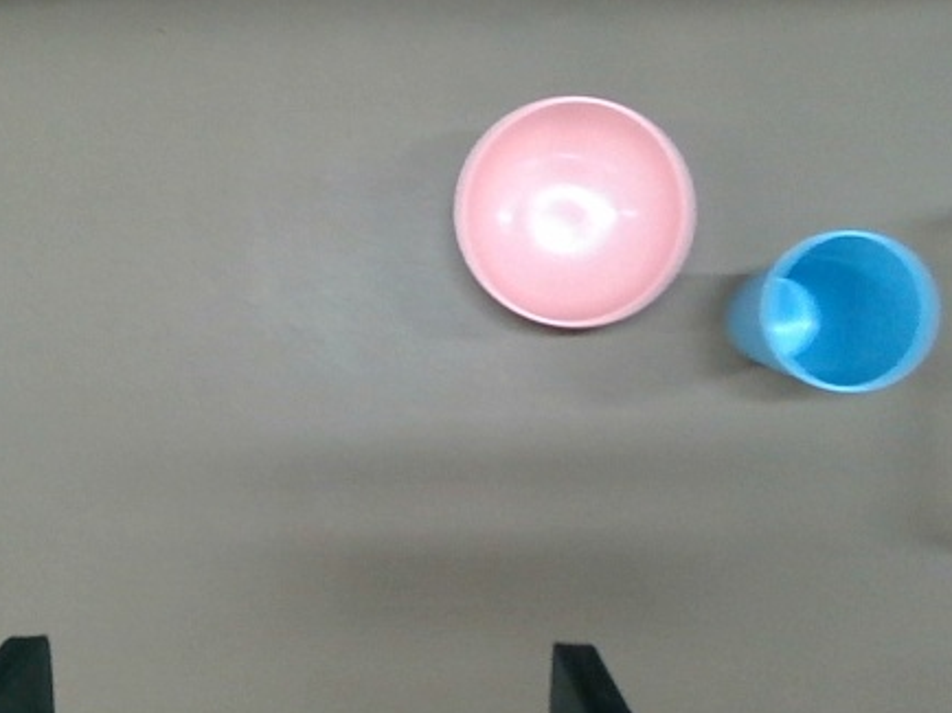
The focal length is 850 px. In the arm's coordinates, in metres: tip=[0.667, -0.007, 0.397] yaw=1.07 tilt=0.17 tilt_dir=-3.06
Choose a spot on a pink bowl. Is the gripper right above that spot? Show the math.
Pink bowl: at (575, 200)
Going straight down, the gripper lands at: (401, 458)
Error right in the image: about 0.114 m
Error up in the image: about 0.165 m
Image right, in the arm's axes = (cos(yaw), sin(yaw)) = (cos(1.07), sin(1.07)) = (0.480, 0.877)
Image up, in the arm's axes = (-sin(yaw), cos(yaw)) = (-0.877, 0.480)
Move = error right * image right + error up * image up = 0.114 * (0.480, 0.877) + 0.165 * (-0.877, 0.480) = (-0.090, 0.179) m
New position = tip + move = (0.667, -0.007) + (-0.090, 0.179) = (0.577, 0.172) m
Distance to move = sqrt((-0.090)^2 + 0.179^2) = 0.200 m
Lined up (within 0.02 m)? 0.200 >= 0.02, so no
